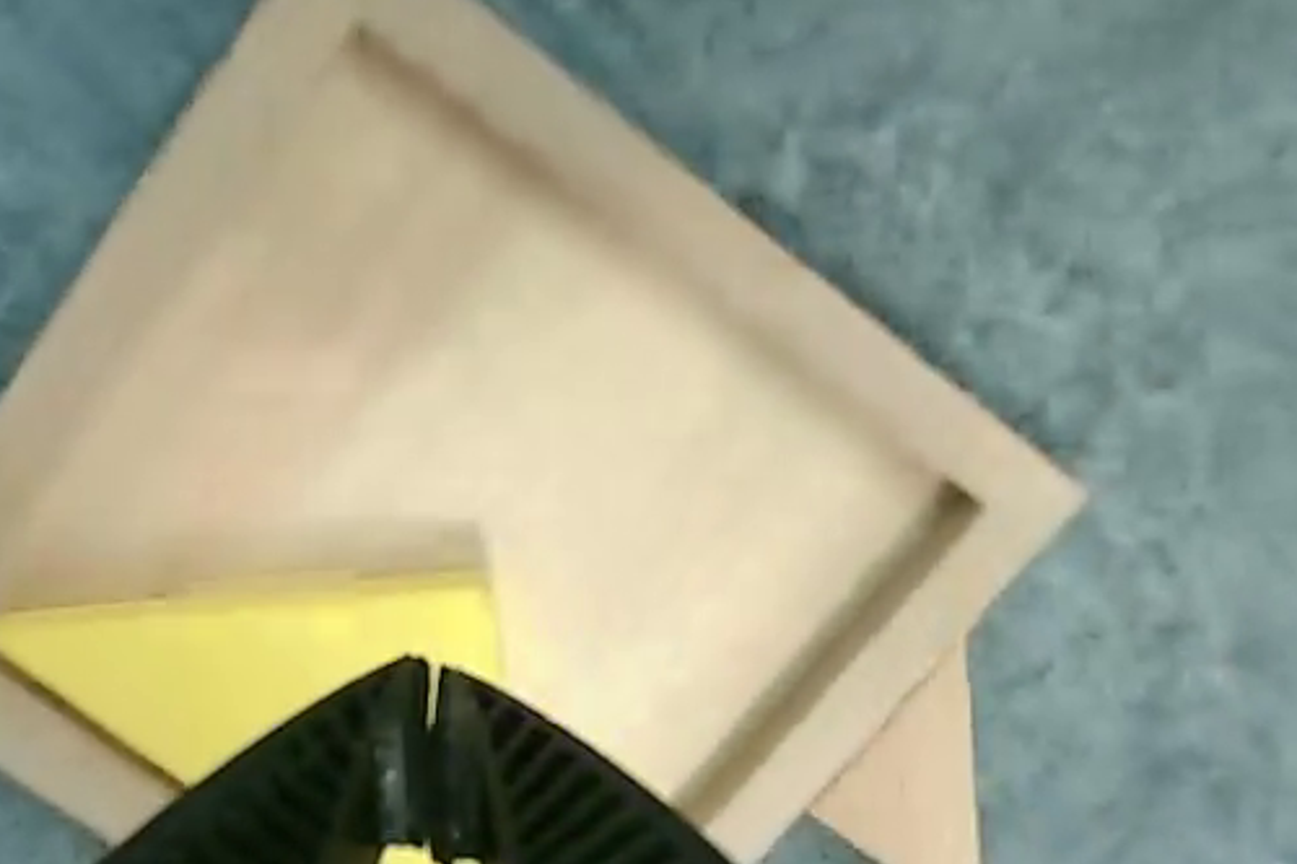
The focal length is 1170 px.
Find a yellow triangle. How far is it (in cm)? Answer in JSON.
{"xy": [208, 665], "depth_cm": 16.2}
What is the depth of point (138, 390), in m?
0.158
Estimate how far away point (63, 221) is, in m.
0.155
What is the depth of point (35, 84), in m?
0.152
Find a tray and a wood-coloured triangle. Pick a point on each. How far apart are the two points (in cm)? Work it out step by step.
Tray: pixel (431, 320), depth ≈ 15.6 cm
Wood-coloured triangle: pixel (922, 790), depth ≈ 16.5 cm
Offset across the image ≈ 9.4 cm
Depth offset = 16.5 − 15.6 = 0.9 cm
Distance = √(offset across the image² + depth offset²) = √(9.4² + 0.9²) = 9.4 cm
